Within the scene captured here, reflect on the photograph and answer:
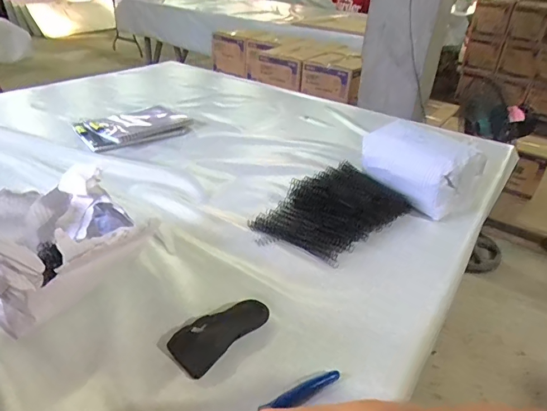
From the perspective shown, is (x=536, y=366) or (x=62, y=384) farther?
(x=536, y=366)

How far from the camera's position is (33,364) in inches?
17.41

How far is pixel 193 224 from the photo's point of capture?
2.169ft

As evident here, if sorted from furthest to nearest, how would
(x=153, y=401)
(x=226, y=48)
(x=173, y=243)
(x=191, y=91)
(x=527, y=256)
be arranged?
(x=226, y=48)
(x=527, y=256)
(x=191, y=91)
(x=173, y=243)
(x=153, y=401)

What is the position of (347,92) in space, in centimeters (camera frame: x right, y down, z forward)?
(34.3, -52.4, 191.6)

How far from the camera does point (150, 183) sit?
0.763 meters

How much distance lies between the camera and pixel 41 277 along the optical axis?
0.430 metres

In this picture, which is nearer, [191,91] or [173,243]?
[173,243]

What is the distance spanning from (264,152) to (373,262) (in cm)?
41.1

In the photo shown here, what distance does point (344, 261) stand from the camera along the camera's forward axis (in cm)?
60.4

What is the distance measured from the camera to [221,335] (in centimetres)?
47.0

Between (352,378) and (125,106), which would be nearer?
(352,378)

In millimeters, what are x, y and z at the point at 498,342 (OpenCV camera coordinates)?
(823, 502, 1514)

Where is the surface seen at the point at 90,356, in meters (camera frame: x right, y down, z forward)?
(-0.199, 0.164, 0.450)

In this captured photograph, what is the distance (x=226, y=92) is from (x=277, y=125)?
285 millimetres

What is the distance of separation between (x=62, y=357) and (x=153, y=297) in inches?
4.75

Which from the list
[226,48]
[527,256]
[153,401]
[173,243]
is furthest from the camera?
[226,48]

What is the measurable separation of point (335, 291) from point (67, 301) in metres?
0.319

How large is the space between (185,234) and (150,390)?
261mm

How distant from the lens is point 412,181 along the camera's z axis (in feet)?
2.396

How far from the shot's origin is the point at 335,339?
47.9 centimetres

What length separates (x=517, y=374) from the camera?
1408mm

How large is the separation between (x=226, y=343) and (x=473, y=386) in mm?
1217
